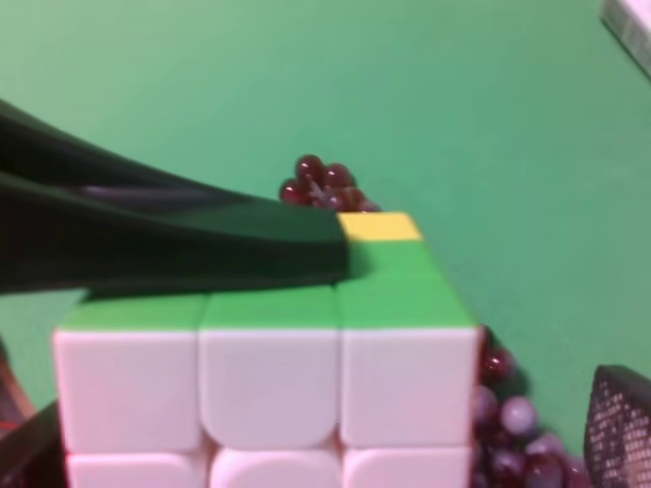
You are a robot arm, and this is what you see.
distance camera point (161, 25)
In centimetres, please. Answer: around 44.0 cm
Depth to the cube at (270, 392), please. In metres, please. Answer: around 0.084 m
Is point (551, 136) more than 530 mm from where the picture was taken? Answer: no
